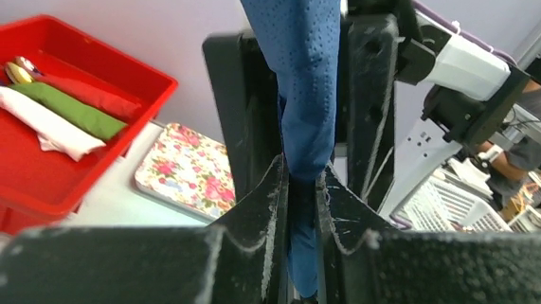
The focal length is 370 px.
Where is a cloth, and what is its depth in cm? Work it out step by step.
Pixel: (58, 134)
Edge pixels: (39, 138), (54, 112)
Apparent span = √((54 - 39)² + (138 - 112)²) = 30 px
Actual span ≈ 5.0 cm
Distance = focal length · actual span / apparent span = 370 · 5.0 / 30 = 61.7 cm
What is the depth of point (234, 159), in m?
0.20
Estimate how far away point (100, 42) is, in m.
0.76
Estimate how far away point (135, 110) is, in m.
0.72
